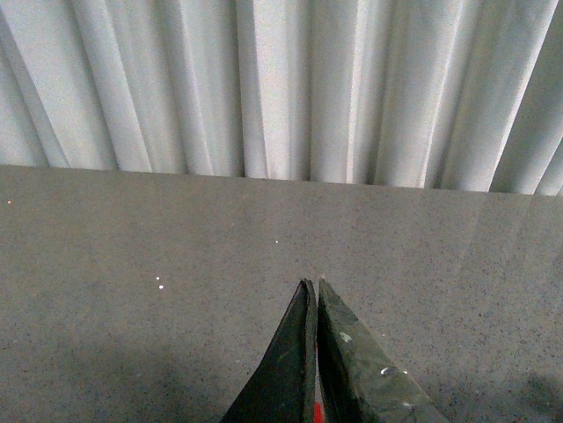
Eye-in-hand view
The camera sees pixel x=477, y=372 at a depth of 33.0 cm.
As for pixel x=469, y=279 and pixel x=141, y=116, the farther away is pixel x=141, y=116.
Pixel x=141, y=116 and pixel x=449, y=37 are 55.5 cm apart.
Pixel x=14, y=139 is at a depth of 74.9 cm.
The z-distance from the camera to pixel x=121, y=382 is 33.0 cm.
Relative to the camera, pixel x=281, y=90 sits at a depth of 60.4 cm.
